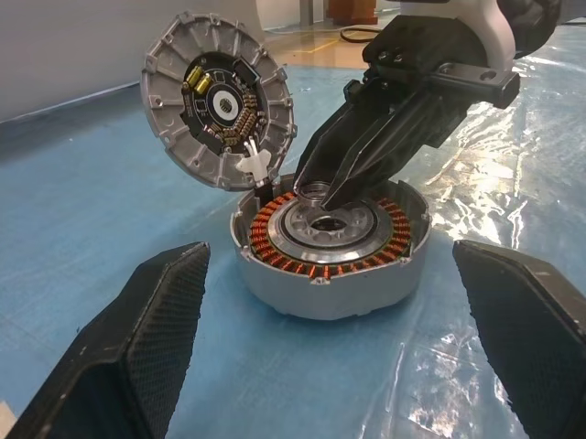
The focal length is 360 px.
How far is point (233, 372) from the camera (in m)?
0.14
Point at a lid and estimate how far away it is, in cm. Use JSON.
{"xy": [218, 102], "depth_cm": 18.9}
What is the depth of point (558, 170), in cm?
26.3
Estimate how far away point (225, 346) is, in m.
0.16
